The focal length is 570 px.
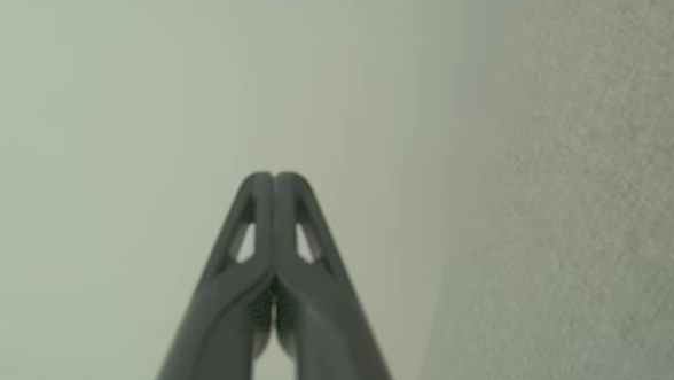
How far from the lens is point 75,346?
41.09 inches

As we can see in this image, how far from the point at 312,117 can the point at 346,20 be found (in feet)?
0.474

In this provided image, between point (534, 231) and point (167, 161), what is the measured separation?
59.2cm

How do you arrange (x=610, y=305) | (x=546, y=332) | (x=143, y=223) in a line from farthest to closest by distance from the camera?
(x=143, y=223)
(x=546, y=332)
(x=610, y=305)

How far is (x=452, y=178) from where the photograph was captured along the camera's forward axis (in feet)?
2.738

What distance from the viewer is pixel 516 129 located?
1.150ft

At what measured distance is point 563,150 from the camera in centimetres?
28.5

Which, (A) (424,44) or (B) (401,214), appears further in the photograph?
(B) (401,214)

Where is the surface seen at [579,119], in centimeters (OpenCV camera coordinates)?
(11.2, -3.3, 27.0)

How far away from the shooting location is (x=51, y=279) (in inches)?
36.64

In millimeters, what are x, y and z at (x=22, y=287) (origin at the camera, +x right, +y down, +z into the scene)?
(-547, 170, 936)

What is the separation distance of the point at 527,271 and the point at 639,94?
128 mm

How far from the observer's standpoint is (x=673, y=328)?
20.6cm

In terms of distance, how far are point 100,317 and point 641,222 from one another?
0.973 metres

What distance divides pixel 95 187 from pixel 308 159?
12.75 inches

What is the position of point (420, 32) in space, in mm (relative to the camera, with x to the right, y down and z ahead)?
(101, -194, 690)

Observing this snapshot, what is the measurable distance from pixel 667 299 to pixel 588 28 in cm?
12.5

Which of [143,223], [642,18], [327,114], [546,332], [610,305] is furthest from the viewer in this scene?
[143,223]

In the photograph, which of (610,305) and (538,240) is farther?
(538,240)

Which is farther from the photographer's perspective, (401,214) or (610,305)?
(401,214)

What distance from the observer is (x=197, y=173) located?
0.808 metres

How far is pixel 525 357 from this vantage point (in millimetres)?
326

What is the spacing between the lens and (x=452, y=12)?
0.675 meters
